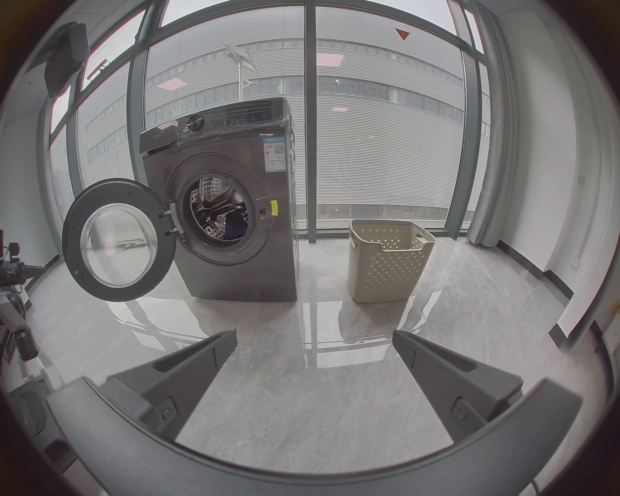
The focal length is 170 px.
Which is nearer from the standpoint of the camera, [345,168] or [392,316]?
[392,316]

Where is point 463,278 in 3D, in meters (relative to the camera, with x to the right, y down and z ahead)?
(1.047, 0.220, 0.888)

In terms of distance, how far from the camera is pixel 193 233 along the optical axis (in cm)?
61.0

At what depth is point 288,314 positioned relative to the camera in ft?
2.43

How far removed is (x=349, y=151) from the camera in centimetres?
110.4

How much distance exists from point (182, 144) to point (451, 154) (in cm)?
193.1

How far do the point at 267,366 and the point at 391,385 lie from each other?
1.464 feet

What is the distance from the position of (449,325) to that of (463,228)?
1.44 metres

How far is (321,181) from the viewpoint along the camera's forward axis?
47.17 inches

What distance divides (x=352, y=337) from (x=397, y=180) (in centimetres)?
123.8

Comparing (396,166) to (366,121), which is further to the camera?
(396,166)

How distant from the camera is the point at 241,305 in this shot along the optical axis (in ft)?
2.55

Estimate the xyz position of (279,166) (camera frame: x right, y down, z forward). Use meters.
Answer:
(-0.101, -0.252, 0.493)

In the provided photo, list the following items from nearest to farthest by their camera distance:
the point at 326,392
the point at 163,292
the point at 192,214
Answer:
the point at 326,392 → the point at 192,214 → the point at 163,292

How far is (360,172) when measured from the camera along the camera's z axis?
1.19m

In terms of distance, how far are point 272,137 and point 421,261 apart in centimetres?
76.0

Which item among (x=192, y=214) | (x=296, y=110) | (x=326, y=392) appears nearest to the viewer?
(x=326, y=392)

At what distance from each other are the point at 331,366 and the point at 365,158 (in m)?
1.30

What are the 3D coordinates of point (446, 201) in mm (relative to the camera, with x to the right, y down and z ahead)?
(1367, -458, 1372)

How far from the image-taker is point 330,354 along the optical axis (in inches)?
22.46

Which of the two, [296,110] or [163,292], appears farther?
[296,110]

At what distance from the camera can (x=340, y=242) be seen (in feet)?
4.43

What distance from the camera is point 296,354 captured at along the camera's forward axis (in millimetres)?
569
